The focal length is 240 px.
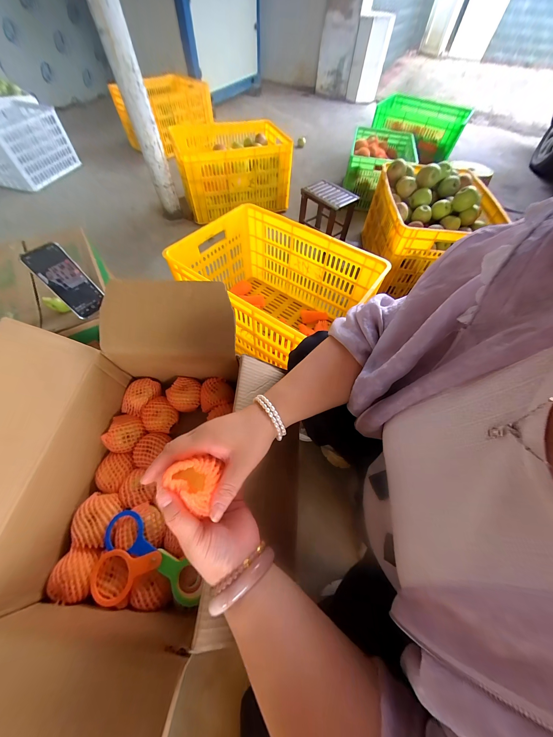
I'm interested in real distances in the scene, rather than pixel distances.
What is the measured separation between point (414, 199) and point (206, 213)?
1054mm

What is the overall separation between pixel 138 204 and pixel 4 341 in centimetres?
144.5

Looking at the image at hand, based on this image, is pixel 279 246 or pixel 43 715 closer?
pixel 43 715

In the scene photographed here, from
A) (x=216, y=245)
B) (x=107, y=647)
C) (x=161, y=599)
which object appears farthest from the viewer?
(x=216, y=245)

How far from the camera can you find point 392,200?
100.2 cm

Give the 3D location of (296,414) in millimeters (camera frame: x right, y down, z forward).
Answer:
(26, 59, 304)

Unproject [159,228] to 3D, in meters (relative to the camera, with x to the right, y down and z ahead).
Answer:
(-0.665, -0.795, 1.347)

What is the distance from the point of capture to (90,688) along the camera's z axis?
258 mm

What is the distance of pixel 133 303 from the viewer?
1.623 feet

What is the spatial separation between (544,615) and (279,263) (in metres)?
1.071

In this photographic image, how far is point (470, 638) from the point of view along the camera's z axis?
142mm

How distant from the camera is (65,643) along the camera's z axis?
29.1cm

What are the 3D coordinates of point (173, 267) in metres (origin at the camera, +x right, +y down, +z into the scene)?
(-0.319, -0.314, 0.735)

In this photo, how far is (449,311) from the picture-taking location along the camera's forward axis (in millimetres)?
216

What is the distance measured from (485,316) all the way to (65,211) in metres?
2.022

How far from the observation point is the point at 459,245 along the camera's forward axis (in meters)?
0.247

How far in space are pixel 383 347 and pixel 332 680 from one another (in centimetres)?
30.3

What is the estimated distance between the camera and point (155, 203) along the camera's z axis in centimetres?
138.1

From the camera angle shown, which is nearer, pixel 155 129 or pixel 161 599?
pixel 161 599

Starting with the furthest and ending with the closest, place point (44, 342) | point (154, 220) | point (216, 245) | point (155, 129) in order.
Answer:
point (154, 220)
point (155, 129)
point (216, 245)
point (44, 342)

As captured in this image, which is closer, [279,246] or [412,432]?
[412,432]

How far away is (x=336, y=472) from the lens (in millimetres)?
712

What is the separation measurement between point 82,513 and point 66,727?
277mm
